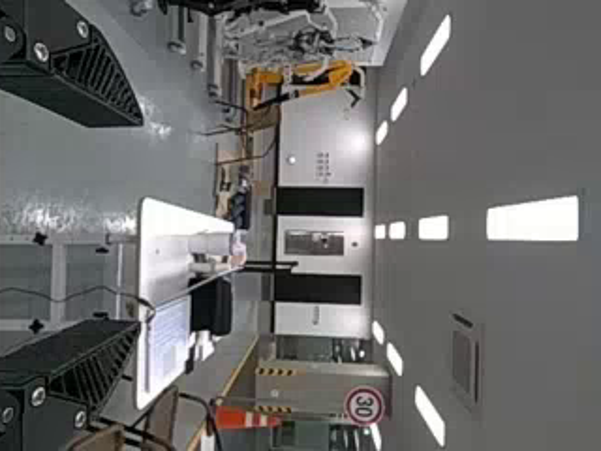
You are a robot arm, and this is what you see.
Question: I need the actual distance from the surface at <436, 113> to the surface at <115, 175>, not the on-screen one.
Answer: 13.1 feet

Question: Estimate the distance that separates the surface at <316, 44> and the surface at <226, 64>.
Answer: 4.5 feet

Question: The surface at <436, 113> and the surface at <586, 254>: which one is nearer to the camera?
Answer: the surface at <586, 254>

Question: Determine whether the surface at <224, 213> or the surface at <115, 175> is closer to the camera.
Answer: the surface at <115, 175>

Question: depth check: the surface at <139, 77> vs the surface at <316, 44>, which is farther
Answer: the surface at <316, 44>

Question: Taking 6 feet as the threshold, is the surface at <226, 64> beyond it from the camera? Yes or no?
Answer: yes

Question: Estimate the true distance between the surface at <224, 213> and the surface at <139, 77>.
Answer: 7.7 feet

